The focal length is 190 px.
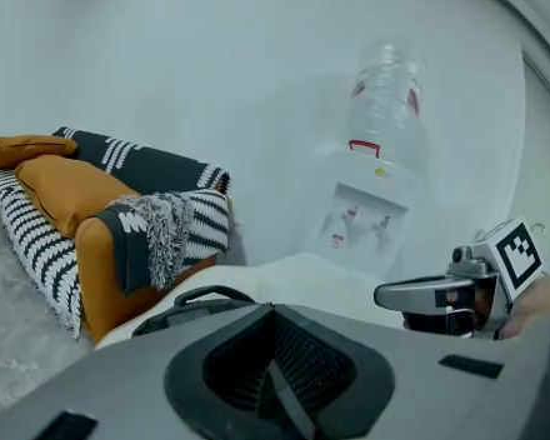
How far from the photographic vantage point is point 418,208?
0.809 meters

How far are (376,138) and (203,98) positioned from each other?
0.844 m

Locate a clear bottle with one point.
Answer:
(388, 100)

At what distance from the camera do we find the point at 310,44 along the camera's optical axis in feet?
2.305

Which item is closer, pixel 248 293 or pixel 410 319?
pixel 410 319

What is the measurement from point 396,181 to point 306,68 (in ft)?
2.250

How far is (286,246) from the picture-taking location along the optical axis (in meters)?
0.935

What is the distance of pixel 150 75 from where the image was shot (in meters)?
0.822

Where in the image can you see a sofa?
[89,223]

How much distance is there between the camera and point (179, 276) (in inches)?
19.28

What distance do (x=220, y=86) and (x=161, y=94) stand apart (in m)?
0.372

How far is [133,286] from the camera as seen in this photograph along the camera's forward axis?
1.069 feet

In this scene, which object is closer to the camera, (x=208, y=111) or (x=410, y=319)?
(x=410, y=319)

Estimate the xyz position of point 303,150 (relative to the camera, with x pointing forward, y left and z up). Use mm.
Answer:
(829, -130, 320)

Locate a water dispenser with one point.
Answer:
[365, 223]

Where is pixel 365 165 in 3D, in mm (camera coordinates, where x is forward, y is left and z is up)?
(504, -264, 157)

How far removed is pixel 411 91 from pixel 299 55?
0.566m

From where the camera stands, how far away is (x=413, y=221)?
826 mm

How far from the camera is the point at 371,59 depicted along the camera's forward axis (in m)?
0.498

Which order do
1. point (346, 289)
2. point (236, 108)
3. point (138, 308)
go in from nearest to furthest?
1. point (138, 308)
2. point (346, 289)
3. point (236, 108)
